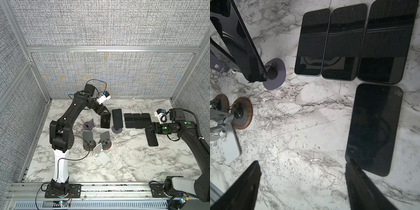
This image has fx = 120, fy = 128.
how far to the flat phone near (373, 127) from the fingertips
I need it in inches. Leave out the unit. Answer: 7.1
